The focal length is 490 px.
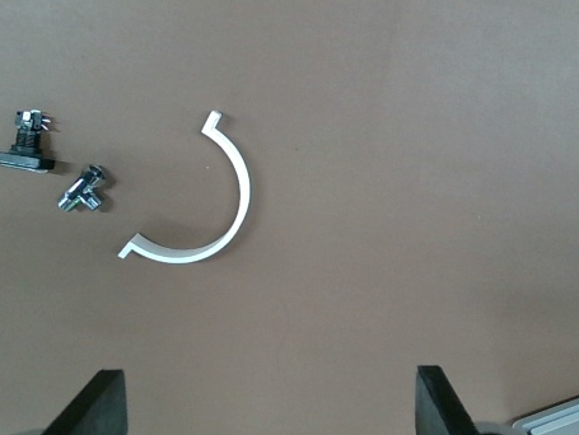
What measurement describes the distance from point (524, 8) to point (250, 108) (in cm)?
30.8

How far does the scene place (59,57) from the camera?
53.0 centimetres

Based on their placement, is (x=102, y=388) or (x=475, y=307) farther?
(x=475, y=307)

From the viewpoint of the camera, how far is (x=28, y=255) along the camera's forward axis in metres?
0.584

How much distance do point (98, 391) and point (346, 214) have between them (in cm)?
43.6

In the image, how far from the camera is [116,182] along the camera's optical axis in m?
0.559

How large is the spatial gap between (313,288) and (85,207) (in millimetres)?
276

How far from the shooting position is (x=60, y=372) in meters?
0.617

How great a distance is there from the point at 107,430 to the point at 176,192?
0.433 metres

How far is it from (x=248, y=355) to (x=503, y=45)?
45.3cm

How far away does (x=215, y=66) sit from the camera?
0.524 m

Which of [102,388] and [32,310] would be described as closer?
[102,388]

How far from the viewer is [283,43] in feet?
1.690

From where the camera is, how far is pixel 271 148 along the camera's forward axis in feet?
1.777

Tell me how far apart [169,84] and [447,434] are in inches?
19.19

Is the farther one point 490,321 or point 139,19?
point 490,321

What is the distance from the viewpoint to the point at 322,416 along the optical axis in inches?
24.24

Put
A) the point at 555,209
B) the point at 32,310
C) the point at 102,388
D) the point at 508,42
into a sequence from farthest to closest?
the point at 32,310 > the point at 555,209 > the point at 508,42 > the point at 102,388

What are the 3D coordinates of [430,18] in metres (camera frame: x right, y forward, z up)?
(0.148, 0.502, 0.209)

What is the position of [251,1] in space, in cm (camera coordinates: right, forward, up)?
(-4.0, 50.7, 22.6)

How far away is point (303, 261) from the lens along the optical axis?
22.46 inches

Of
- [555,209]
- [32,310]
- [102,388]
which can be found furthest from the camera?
[32,310]

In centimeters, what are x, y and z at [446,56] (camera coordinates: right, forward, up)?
(16.6, 51.0, 17.1)
